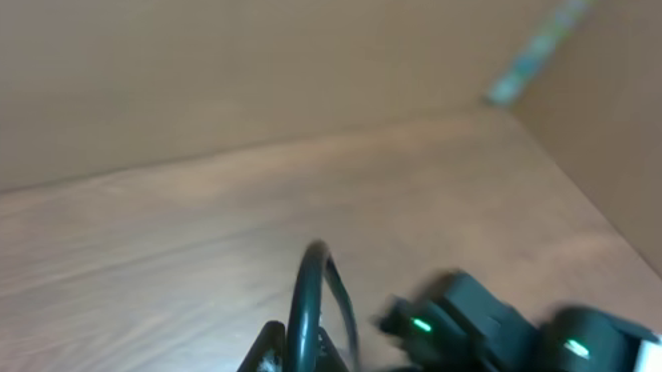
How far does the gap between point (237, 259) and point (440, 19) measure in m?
0.532

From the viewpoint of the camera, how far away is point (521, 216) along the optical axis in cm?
90.4

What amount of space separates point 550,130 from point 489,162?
0.192m

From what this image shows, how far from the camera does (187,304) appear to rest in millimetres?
589

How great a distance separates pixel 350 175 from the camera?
2.725 ft

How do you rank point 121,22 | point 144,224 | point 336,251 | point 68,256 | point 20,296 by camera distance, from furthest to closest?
1. point 336,251
2. point 144,224
3. point 68,256
4. point 20,296
5. point 121,22

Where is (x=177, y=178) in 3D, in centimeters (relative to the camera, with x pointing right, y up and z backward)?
(-25.7, 1.3, -70.9)

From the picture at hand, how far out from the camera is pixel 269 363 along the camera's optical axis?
0.071 m

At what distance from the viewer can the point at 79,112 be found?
1.844 ft

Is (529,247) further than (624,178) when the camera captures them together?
No

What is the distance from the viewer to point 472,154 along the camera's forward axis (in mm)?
980

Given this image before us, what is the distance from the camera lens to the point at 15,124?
0.530 metres

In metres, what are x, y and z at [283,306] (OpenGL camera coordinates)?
(-0.072, -0.177, -0.633)

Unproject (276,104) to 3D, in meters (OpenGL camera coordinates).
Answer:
(-0.095, 0.139, -0.741)

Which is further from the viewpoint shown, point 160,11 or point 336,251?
point 336,251

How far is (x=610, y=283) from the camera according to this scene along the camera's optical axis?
2.842 ft

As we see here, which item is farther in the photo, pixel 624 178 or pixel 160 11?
pixel 624 178

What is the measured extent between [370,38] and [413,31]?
8.7 centimetres

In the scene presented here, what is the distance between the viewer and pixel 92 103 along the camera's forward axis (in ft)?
1.841

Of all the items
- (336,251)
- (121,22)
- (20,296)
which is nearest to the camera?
(121,22)

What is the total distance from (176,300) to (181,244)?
0.089 m

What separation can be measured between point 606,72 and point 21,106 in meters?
1.035

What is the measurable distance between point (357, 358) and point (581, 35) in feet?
2.645
